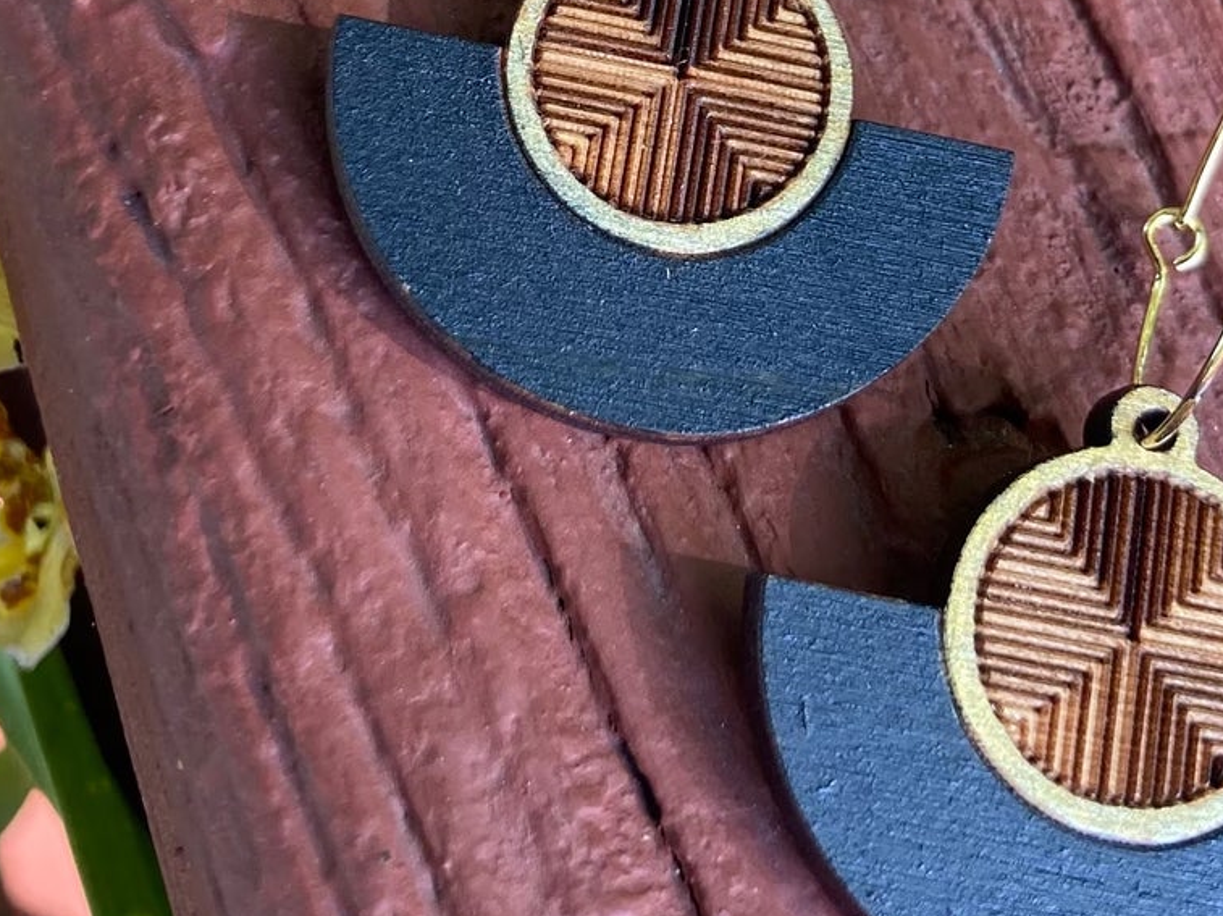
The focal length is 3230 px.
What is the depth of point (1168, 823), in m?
0.194
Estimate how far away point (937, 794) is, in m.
0.189
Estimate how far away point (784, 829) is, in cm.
18.8
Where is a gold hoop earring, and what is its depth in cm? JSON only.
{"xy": [1117, 721], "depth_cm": 19.6}
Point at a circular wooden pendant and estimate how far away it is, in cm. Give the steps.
Location: (1131, 640)
Opposite edges: (1117, 404), (1178, 840)
Size in pixels = √((1178 - 1117)² + (840 - 404)²) = 440 px
Real size ≈ 2.7 cm
Depth = focal length · real size / size in pixels = 3230 · 2.7 / 440 = 19.8 cm
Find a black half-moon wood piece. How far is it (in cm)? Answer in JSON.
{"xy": [1091, 889], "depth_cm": 18.9}
